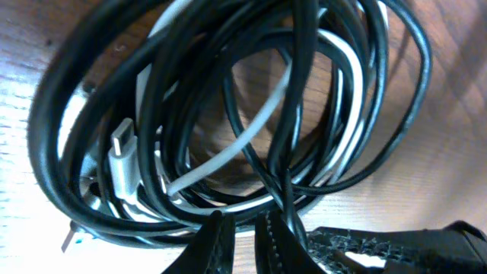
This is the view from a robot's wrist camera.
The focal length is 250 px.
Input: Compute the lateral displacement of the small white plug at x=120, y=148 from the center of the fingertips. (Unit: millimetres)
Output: 37 millimetres left
